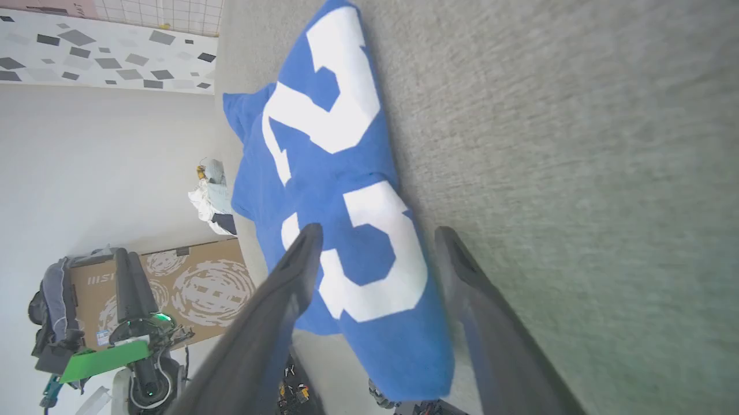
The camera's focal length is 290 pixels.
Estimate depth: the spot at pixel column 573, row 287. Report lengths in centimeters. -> The camera is 7.8 cm from the spot at pixel column 573, row 287.
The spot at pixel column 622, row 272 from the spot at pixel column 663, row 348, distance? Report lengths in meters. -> Around 0.019 m, point to point.
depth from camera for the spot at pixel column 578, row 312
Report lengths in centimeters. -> About 7.9 cm.
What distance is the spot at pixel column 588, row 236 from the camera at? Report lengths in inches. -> I'd estimate 2.9 in.
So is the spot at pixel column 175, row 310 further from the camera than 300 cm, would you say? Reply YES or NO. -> NO.
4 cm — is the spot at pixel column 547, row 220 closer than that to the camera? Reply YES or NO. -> NO.
